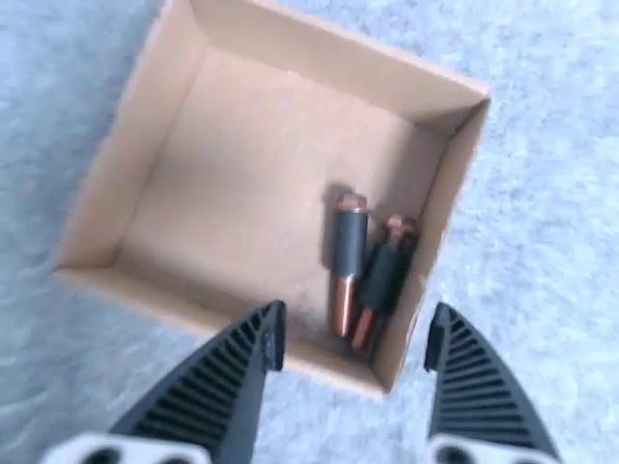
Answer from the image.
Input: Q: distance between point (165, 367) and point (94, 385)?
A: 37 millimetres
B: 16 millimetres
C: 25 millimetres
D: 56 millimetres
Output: A: 37 millimetres
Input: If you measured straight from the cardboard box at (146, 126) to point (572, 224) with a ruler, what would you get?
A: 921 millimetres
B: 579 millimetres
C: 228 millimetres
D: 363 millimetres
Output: C: 228 millimetres
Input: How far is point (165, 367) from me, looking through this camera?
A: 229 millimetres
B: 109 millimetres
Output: A: 229 millimetres
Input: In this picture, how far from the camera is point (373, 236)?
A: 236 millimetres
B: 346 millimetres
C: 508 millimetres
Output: A: 236 millimetres
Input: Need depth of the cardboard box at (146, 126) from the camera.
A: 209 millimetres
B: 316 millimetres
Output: A: 209 millimetres
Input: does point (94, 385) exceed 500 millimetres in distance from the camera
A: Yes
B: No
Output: B: No
